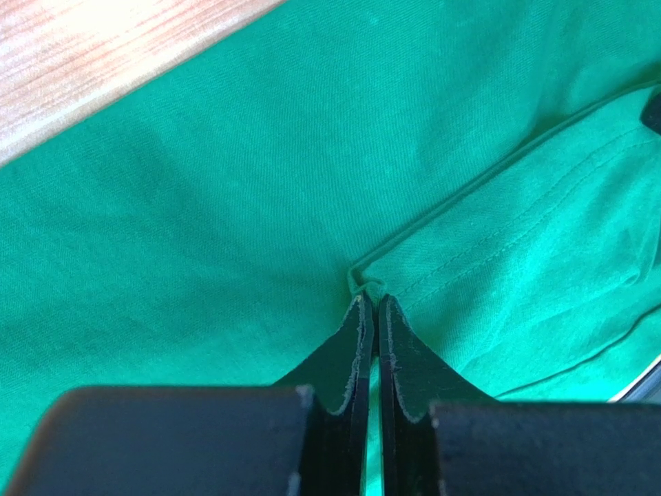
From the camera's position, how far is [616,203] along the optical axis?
0.576ft

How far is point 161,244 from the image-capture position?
0.14 metres

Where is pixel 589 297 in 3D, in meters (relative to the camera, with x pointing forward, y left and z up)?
(0.190, -0.117, -0.022)

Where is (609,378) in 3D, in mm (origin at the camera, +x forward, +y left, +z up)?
(217, -146, -68)

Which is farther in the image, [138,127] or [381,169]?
[381,169]

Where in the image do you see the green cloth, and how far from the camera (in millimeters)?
[191, 207], 139 millimeters

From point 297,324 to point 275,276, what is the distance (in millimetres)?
19

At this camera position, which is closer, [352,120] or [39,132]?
[39,132]

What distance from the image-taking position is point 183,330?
0.15 m

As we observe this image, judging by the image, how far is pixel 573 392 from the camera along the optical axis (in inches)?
8.43

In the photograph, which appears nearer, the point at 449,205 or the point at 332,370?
the point at 332,370

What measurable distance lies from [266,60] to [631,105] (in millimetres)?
140

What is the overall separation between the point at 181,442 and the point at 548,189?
16.7 cm

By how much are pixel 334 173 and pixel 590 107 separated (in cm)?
10.5

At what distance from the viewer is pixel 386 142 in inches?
5.95

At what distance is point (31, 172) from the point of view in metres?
0.12

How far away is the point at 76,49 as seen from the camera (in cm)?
12.2

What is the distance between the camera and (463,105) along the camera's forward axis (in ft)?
0.50
